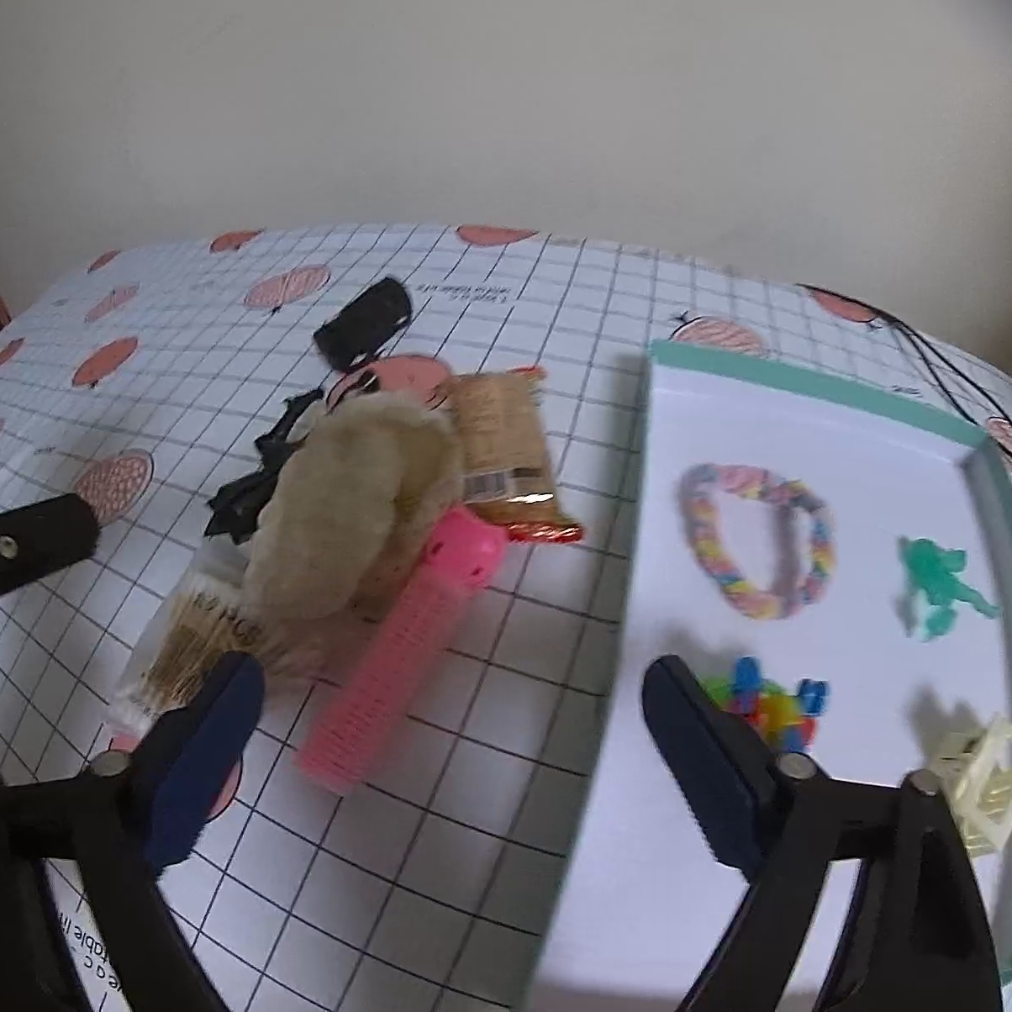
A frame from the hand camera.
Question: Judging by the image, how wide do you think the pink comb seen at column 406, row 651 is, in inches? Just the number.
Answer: 0.9

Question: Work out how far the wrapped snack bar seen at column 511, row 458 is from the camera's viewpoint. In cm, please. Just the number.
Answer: 20.6

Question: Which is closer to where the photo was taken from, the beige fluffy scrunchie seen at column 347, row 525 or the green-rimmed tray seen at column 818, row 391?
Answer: beige fluffy scrunchie

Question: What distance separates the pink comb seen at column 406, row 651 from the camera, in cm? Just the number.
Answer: 16.5

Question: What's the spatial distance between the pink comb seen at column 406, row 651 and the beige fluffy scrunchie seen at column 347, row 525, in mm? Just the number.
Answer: 45

